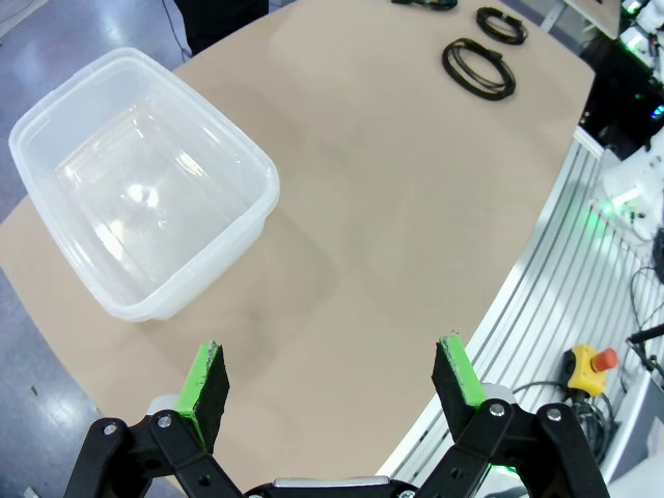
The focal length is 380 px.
Input: Estimate how far from the lens the surface at (343, 381) is. [centimetres] Roughly is fine. Write numbers in words.
Output: Forty centimetres.
Input: Give me the range from the camera to the surface at (582, 450). [centimetres] Roughly is fine. Write numbers in words.
Output: Seven centimetres.
Input: How distant is the surface at (214, 337) from the surface at (449, 71)? [centimetres] Roughly is fine. Write numbers in words.
Output: Fifty-eight centimetres.
Input: Checking: how far is the surface at (113, 40) from my camera right now? [centimetres] Roughly is fine. Write numbers in words.
Output: One hundred seventy-one centimetres.
